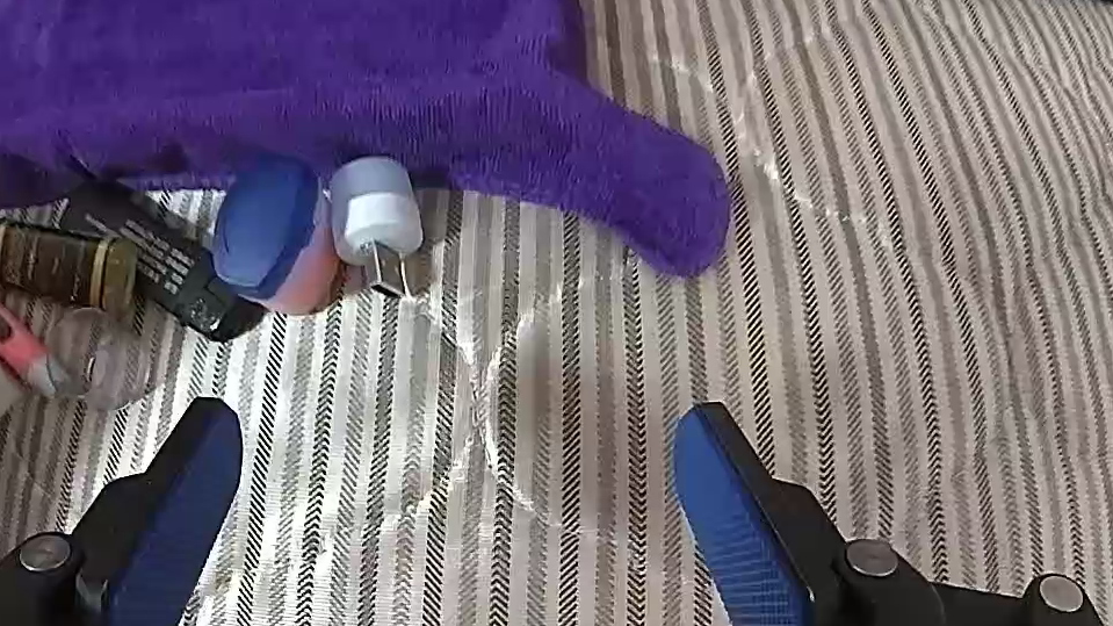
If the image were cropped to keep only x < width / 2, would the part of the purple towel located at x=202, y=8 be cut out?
no
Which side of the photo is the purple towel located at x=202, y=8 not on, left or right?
right
